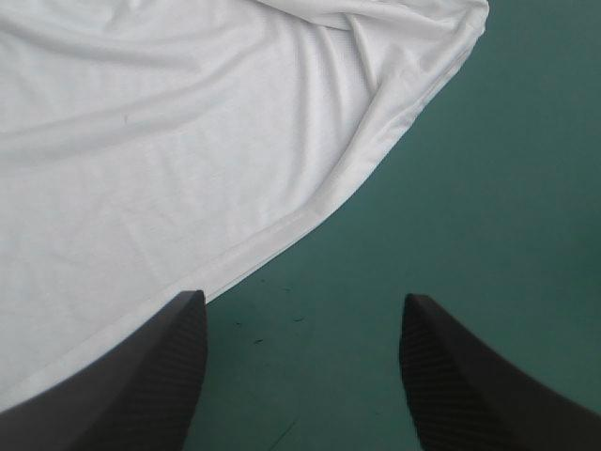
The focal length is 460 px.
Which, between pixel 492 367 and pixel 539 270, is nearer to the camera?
pixel 492 367

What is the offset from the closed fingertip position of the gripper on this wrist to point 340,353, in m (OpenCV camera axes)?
(0.029, 0.079, 0.222)

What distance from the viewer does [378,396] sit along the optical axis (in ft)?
1.132

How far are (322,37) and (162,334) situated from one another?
0.339 metres

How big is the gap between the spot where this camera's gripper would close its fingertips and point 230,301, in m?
0.219

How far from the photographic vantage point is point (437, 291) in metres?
0.372

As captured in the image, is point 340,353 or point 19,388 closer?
point 19,388

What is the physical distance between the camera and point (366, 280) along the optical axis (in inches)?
14.16

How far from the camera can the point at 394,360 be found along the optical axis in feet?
1.159

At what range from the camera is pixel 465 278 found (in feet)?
1.245

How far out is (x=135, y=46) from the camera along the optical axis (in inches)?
13.53

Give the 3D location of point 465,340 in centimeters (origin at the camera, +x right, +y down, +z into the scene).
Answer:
(3.3, 2.8, 9.4)

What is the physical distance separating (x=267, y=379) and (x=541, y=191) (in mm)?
285

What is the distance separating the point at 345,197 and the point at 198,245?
0.391 feet

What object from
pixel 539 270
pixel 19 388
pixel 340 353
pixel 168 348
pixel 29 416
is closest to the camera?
pixel 29 416

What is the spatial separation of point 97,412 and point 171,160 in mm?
288

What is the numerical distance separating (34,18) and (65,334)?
217mm

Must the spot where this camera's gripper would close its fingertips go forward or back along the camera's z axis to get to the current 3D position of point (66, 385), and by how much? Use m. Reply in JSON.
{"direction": "back", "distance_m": 0.046}

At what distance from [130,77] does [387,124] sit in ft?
0.667

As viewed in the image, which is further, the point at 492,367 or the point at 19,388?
the point at 19,388

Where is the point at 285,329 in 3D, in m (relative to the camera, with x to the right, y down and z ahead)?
(-0.011, 0.092, 0.338)

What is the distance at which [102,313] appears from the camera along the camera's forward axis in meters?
0.311

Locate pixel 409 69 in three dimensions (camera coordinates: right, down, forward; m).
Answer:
(0.095, -0.115, 0.401)

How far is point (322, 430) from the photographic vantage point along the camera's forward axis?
1.085 ft

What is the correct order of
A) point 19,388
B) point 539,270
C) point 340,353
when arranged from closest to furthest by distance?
point 19,388
point 340,353
point 539,270

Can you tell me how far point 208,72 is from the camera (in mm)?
356

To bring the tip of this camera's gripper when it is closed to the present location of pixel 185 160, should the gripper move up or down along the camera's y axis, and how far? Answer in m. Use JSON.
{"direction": "up", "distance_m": 0.064}
